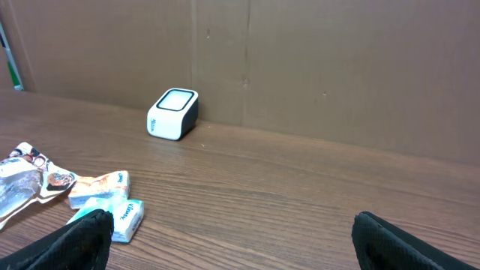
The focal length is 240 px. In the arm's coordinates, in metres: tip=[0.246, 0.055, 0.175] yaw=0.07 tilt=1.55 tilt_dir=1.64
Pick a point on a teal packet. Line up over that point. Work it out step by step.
Teal packet: at (125, 208)
Going straight down, the gripper lands: below the image
Gap right in the image ≈ -0.138 m
Gap up in the image ≈ 0.169 m
Image right, in the arm's axes = (cos(yaw), sin(yaw)) = (cos(0.07), sin(0.07)) = (0.998, 0.070)
Image up, in the arm's axes = (-sin(yaw), cos(yaw)) = (-0.070, 0.998)
Move = gap right × image right + gap up × image up = -0.138 × (0.998, 0.070) + 0.169 × (-0.070, 0.998) = (-0.150, 0.159) m
Target = tip + move = (0.246, 0.055) + (-0.150, 0.159) = (0.096, 0.214) m
Distance to move = √((-0.150)² + 0.159²) = 0.219 m
Already lined up (within 0.02 m)? 0.219 ≥ 0.02, so no
